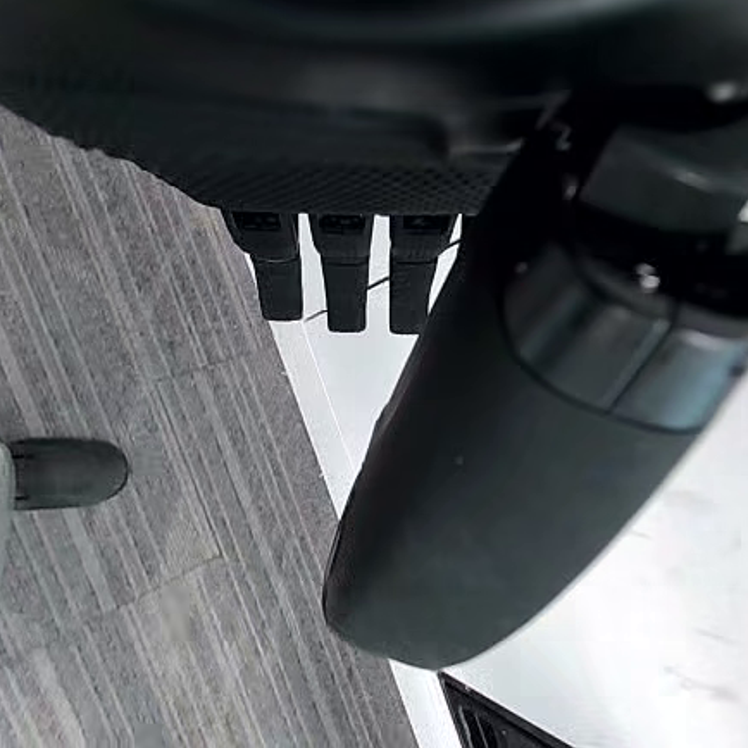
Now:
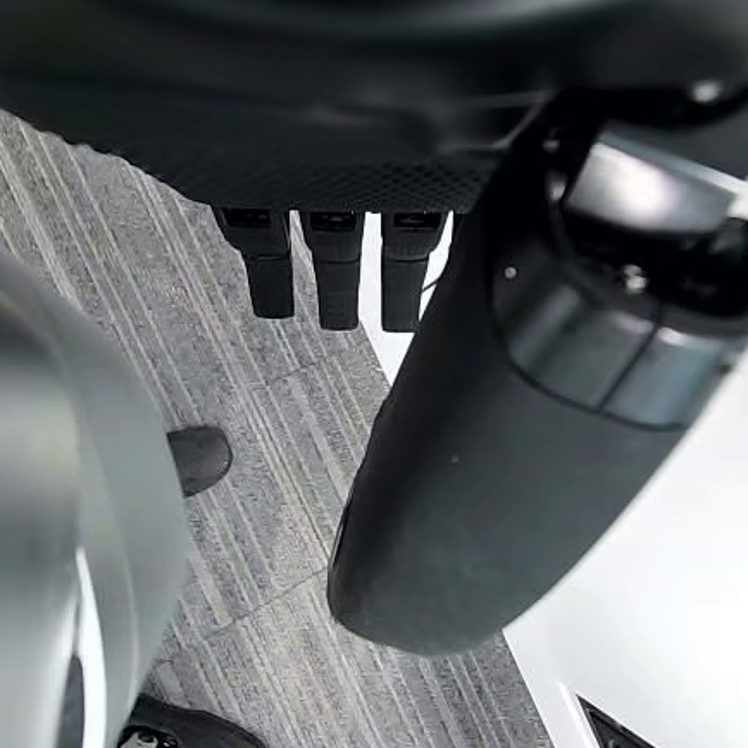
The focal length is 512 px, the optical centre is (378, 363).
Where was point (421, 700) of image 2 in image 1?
[296, 683]
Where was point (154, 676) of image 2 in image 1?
[27, 661]
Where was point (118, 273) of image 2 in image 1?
[25, 248]
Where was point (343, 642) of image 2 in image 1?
[227, 629]
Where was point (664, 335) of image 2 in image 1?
moved
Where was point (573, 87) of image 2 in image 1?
on the gripper
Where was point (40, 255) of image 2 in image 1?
out of view
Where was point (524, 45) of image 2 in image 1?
on the gripper
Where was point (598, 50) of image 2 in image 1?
on the gripper
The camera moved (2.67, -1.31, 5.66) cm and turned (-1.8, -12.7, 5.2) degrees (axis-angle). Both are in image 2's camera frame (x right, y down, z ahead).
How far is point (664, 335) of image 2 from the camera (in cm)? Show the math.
In image 1: it moved, so can't triangulate
Depth ~ 4.5 cm
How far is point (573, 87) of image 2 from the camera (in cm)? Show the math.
In image 1: it moves with the camera, so can't triangulate
Depth ~ 4.6 cm
